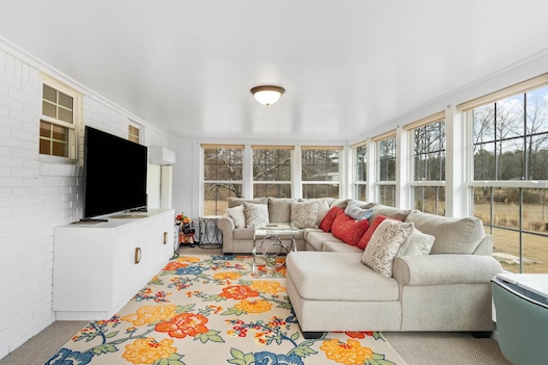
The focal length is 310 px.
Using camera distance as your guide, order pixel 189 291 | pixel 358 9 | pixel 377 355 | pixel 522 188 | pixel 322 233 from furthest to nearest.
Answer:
1. pixel 322 233
2. pixel 189 291
3. pixel 522 188
4. pixel 377 355
5. pixel 358 9

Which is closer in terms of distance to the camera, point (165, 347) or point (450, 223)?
point (165, 347)

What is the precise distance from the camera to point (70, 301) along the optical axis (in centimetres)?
267

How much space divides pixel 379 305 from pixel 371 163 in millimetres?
3592

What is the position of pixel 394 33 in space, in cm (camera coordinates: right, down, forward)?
(77, -96, 201)

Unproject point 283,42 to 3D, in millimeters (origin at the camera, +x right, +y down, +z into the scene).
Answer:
(65, -958, 2106)

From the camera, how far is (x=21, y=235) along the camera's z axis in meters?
2.28

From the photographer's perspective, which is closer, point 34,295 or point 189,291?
point 34,295

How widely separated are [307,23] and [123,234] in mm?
2472

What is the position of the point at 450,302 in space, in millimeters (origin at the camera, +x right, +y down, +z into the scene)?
(1406, 956, 2525)

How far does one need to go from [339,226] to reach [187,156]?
3.62 meters

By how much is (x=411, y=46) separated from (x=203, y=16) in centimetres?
144

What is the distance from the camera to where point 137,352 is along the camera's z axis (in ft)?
7.31

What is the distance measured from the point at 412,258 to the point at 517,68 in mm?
1804

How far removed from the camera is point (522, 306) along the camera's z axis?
4.27ft

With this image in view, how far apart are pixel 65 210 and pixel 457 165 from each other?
3.99m

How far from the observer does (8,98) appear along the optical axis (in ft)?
7.16

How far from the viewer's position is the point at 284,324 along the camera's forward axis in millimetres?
2708

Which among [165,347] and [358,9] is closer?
[358,9]

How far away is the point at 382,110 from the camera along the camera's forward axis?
419 centimetres

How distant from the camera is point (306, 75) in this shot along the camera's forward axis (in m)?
2.78

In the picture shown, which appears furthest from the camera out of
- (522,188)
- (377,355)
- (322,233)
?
(322,233)

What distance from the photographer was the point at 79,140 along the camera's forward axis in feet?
10.1
